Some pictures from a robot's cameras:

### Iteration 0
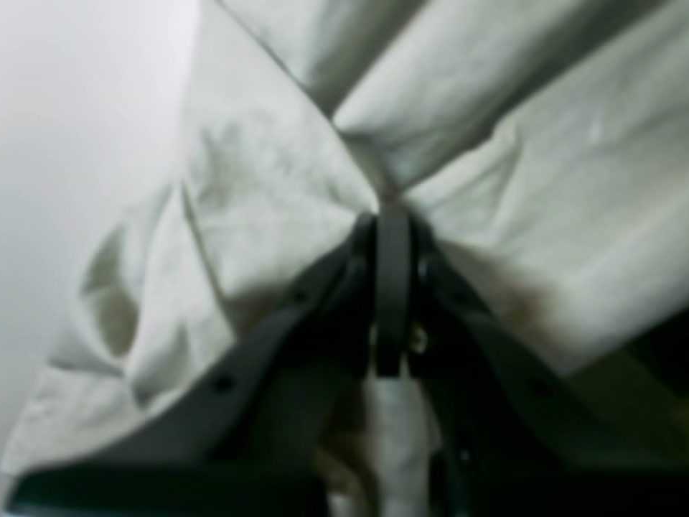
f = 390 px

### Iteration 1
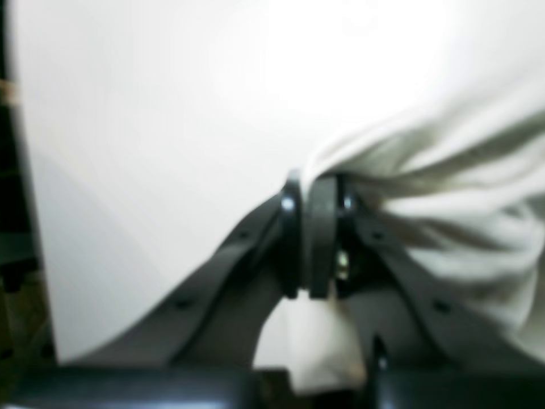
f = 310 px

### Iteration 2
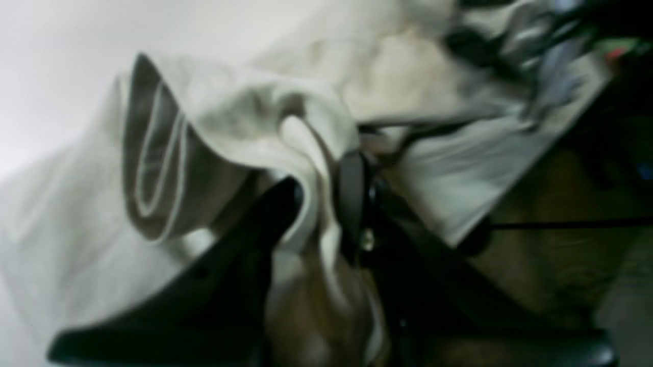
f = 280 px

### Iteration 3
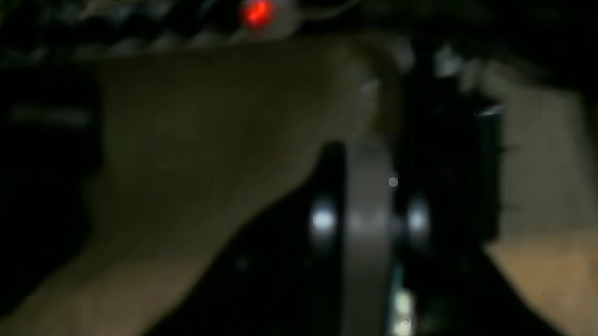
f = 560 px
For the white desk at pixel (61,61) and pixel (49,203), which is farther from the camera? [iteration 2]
the white desk at pixel (61,61)

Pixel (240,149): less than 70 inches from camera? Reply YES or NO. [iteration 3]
YES

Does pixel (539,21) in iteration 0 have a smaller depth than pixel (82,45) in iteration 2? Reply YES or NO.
YES

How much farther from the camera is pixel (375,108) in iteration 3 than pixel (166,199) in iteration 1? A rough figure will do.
19 inches

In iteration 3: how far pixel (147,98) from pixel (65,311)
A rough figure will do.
13 inches

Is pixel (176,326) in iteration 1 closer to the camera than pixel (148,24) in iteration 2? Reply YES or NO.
YES

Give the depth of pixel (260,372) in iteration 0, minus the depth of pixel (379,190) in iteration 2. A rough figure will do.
-1 inch

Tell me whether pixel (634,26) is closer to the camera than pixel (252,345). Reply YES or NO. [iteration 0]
NO

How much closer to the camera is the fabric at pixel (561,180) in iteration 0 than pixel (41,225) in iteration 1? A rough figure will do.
8 inches

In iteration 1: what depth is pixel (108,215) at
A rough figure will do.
11 inches

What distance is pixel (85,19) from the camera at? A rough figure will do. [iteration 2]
6 inches

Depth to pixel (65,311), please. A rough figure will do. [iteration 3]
32 inches

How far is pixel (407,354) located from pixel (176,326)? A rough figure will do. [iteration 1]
2 inches

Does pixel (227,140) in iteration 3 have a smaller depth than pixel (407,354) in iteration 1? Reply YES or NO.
NO

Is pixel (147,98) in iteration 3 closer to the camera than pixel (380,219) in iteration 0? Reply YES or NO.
NO

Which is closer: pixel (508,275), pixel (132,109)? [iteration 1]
pixel (508,275)

